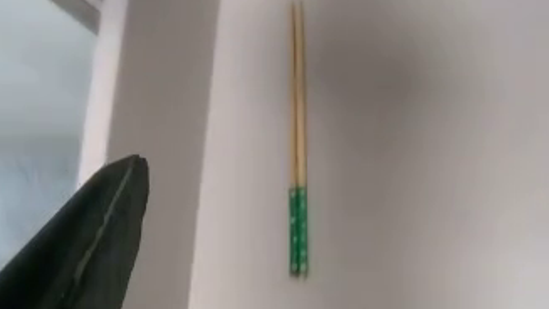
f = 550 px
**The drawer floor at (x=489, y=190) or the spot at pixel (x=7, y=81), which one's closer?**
the drawer floor at (x=489, y=190)

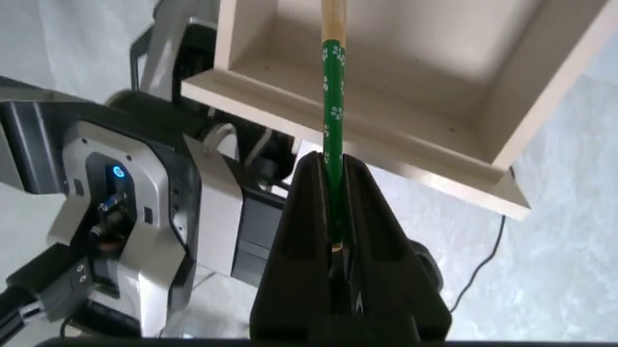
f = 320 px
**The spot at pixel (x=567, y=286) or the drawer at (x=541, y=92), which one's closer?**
the drawer at (x=541, y=92)

